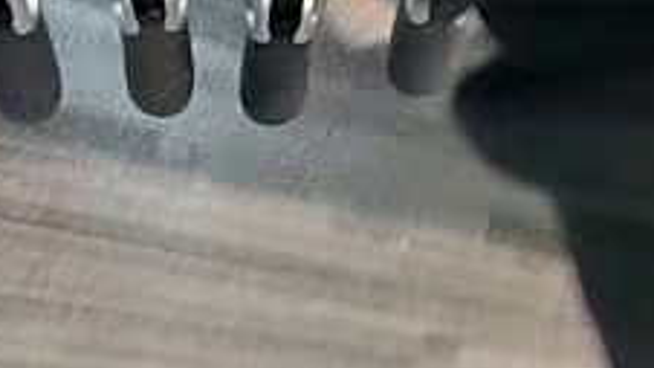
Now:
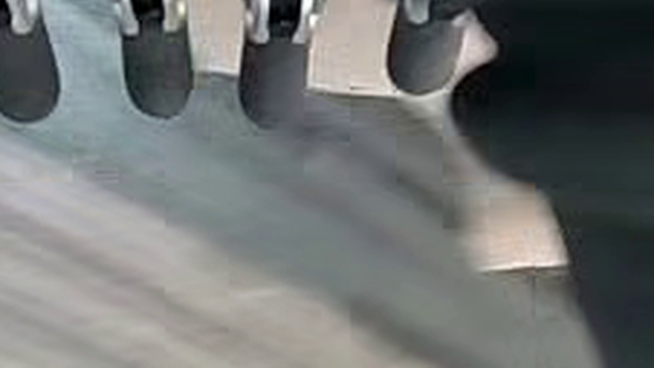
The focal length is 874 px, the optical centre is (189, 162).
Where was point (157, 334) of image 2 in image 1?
[330, 308]
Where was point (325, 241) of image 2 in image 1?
[453, 172]
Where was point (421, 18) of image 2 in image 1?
on the gripper
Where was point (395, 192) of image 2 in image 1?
hidden
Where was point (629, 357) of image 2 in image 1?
on the gripper
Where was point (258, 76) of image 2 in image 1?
on the gripper
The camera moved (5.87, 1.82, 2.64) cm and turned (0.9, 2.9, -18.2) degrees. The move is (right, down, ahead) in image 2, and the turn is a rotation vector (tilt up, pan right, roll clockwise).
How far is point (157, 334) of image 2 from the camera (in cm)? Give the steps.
Match in image 1: (330, 308)
Lens distortion: small
Without the rotation = (330, 308) rotated by (-0.9, -2.9, 18.2) degrees = (232, 351)
Parallax in x = 232 - 157 = 75 px
Pixels from centre = 232 - 189 = 43 px
Depth = (focal length · move right - pixels from centre · move ahead) / parallax = (874 · 5.87 - 43 · 2.64) / 75 = (5130.38 - 113.52) / 75 = 5016.86 / 75 = 66.9 cm
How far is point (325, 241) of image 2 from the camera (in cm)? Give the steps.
Match in image 1: (453, 172)
Lens distortion: small
Without the rotation = (453, 172) rotated by (-0.9, -2.9, 18.2) degrees = (388, 259)
Parallax in x = 388 - 325 = 63 px
Pixels from centre = 388 - 189 = 199 px
Depth = (focal length · move right - pixels from centre · move ahead) / parallax = (874 · 5.87 - 199 · 2.64) / 63 = (5130.38 - 525.36) / 63 = 4605.02 / 63 = 73.1 cm
